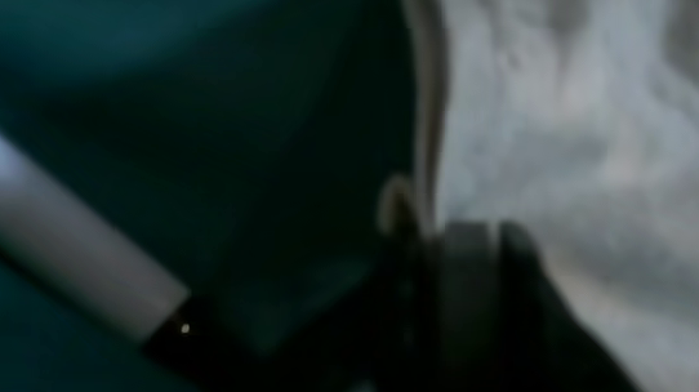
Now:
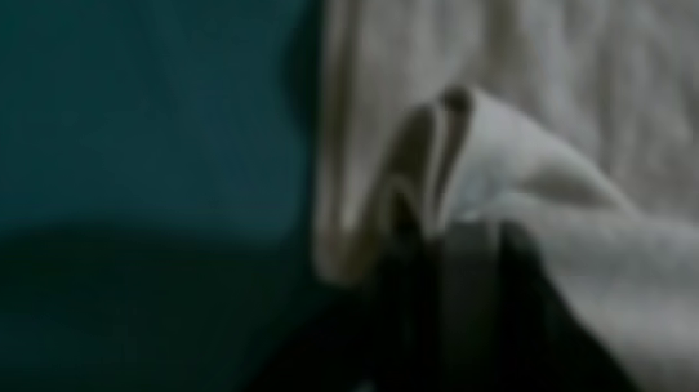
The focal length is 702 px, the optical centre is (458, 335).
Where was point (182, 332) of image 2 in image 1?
[295, 47]
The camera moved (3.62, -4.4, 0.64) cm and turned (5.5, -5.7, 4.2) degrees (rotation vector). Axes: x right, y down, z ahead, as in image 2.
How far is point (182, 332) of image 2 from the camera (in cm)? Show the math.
In image 1: (295, 47)
Lens distortion: small
Corrected for the turn = (295, 47) rotated by (-5.5, 5.7, -4.2) degrees = (354, 137)
Shift in y = 137 - 332 = -195 px
Pixels from centre = 137 - 335 = -198 px
Depth = (focal length × move down - pixels from centre × move ahead) / shift = (702 × (-4.4) - (-198) × 0.64) / (-195) = (-3088.8 - (-126.72)) / (-195) = -2962.08 / (-195) = 15.2 cm
